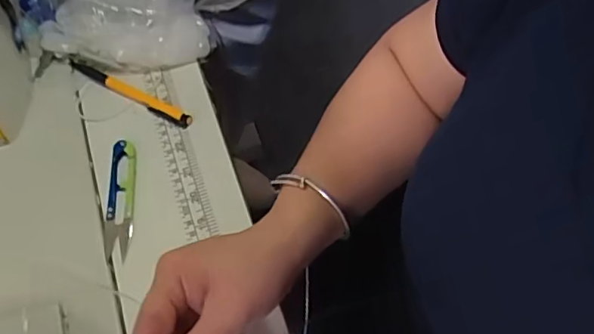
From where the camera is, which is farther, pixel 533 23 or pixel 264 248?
pixel 264 248

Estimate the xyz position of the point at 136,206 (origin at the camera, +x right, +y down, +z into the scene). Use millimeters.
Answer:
(-130, 32, 447)

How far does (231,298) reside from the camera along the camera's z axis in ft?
1.03

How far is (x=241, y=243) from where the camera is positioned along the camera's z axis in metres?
0.34

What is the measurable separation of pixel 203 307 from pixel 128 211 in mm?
161

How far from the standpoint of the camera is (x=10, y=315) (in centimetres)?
40.6

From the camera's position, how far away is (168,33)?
1.621 ft

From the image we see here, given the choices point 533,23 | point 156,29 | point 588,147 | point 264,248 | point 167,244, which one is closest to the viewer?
point 588,147

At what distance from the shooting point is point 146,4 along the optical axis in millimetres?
473

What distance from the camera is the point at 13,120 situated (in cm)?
46.8

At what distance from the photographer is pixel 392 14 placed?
154.3cm

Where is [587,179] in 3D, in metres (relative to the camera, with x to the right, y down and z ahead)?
(0.122, 0.005, 0.231)

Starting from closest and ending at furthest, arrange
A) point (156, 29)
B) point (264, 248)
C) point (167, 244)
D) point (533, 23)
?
point (533, 23) < point (264, 248) < point (167, 244) < point (156, 29)

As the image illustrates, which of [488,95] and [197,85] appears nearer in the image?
[488,95]

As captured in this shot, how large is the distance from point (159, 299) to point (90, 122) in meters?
0.24

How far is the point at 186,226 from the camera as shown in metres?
0.44

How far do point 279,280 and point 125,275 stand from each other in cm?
15.9

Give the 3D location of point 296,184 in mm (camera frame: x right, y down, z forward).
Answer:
(0, 11, 366)

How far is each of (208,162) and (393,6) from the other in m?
1.14

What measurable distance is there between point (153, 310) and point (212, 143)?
23.6 centimetres

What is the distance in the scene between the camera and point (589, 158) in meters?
0.23

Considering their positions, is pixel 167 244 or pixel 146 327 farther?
pixel 167 244

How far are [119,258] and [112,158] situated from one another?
89 mm
